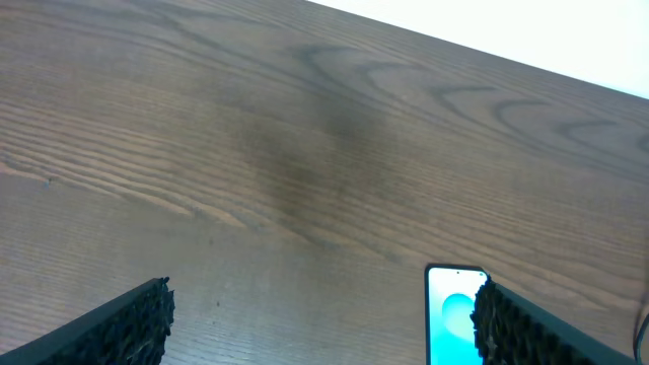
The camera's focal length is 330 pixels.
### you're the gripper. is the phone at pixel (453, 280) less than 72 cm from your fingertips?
Yes.

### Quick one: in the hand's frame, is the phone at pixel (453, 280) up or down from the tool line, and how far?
Down: 19.3 cm.

